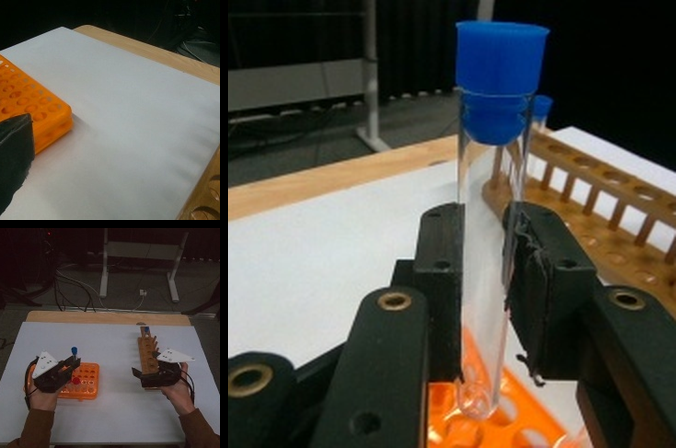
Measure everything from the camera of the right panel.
Measure how far the blue cap at pixel (501, 79) and the spot at (285, 329) are from each other. (in cm) Just about 27.9 centimetres.
distance from camera to the blue cap at pixel (501, 79)? (in cm) I'd say 6.4 centimetres.
Which one is more in the foreground, the spot at (285, 329) or the spot at (298, 112)? It looks like the spot at (285, 329) is nearer.
Estimate how far from the lens the spot at (394, 47) is. (in cm) The depth is 228.4 centimetres.
Find which of the spot at (380, 45) and the spot at (523, 75) lies farther from the camera. The spot at (380, 45), it's more distant.
How much is the distance from the spot at (372, 370) to the spot at (380, 45)? (in cm) My estimate is 241.5 centimetres.
Along the viewing direction, how far away is the spot at (372, 370)? (in cm) About 5.6 centimetres from the camera.
Roughly how far is the spot at (298, 112) from the spot at (394, 47) in the actual scene? (in cm) Best guess: 65.4 centimetres.
